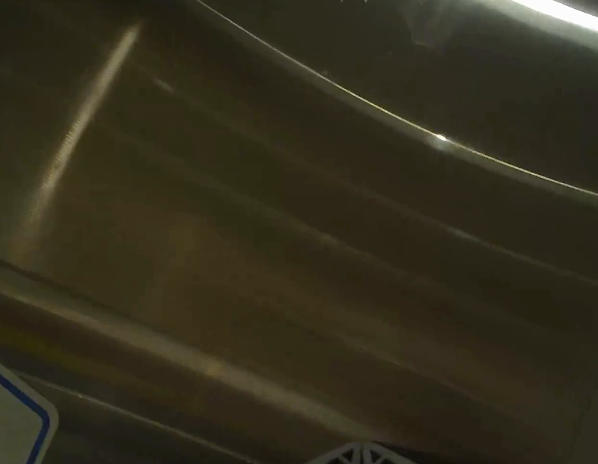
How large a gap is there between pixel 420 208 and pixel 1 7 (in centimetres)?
22.7

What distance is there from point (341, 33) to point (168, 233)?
10.6 centimetres

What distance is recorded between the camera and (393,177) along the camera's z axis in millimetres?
173

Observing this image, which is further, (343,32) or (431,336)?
(343,32)

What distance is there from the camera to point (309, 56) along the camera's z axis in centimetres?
19.7

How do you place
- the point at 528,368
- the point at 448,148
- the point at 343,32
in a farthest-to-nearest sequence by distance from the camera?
the point at 343,32, the point at 448,148, the point at 528,368

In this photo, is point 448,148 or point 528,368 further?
point 448,148

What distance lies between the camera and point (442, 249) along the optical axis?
0.160 m

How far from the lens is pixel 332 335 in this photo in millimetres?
155

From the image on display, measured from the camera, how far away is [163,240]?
178mm

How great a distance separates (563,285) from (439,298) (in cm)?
4.3

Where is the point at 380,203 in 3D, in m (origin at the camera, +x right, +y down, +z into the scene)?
(0.028, -0.011, 0.170)

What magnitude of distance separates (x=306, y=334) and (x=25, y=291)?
10.9 centimetres

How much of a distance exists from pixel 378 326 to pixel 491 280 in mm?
42

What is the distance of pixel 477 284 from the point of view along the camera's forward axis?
0.500 feet

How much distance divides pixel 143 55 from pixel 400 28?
10.7 cm

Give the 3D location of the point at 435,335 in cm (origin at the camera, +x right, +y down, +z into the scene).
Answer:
(4.5, 3.3, 15.0)

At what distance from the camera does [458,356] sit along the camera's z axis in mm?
146

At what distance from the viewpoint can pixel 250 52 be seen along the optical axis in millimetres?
201

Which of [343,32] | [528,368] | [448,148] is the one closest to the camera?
[528,368]

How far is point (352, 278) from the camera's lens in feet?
0.526

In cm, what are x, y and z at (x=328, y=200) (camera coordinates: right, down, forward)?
(1.0, -1.2, 17.4)
